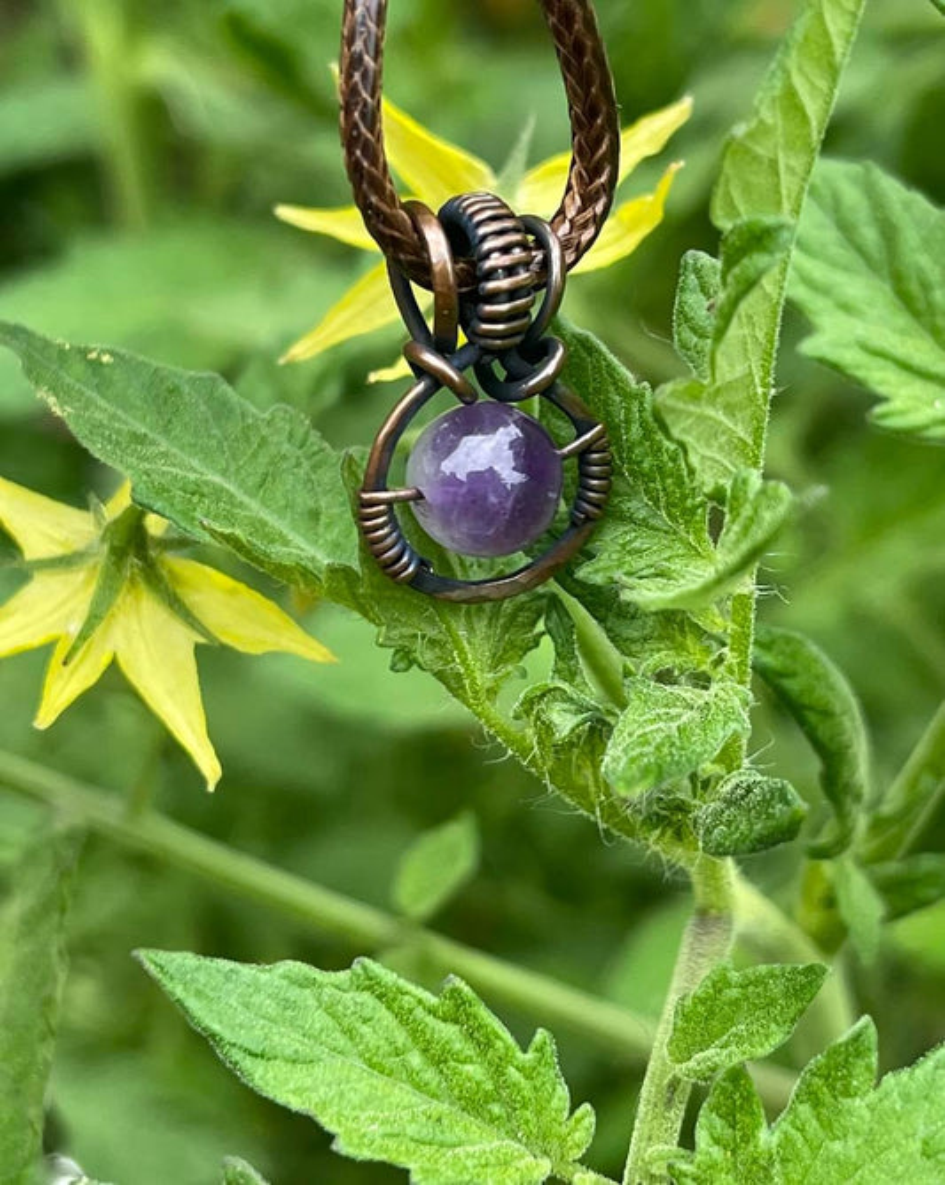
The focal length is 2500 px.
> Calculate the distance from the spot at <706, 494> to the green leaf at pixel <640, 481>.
about 0.7 centimetres
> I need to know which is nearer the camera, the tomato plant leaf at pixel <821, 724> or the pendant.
the pendant
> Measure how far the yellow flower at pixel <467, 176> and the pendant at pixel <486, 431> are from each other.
about 4.2 centimetres
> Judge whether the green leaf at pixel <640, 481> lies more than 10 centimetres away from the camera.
yes
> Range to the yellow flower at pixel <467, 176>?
about 19.1 centimetres
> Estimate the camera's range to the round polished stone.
about 15.2 centimetres
